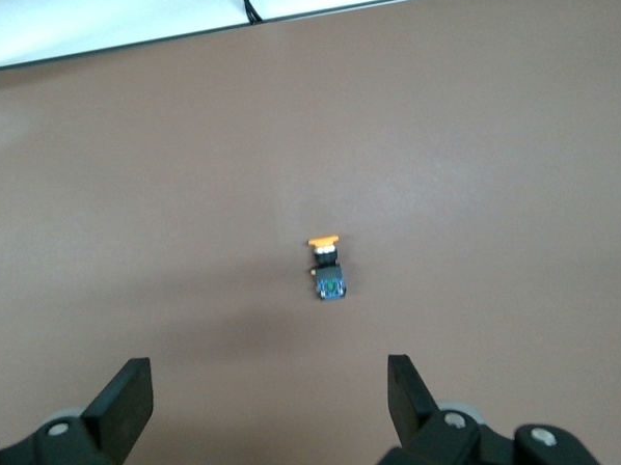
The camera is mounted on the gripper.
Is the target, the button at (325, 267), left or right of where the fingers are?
Right.
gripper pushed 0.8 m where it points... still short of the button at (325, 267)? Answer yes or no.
No.
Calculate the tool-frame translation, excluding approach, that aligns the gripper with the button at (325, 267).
0.051 m to the right / 0.042 m down.
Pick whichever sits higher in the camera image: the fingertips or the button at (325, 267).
The button at (325, 267).
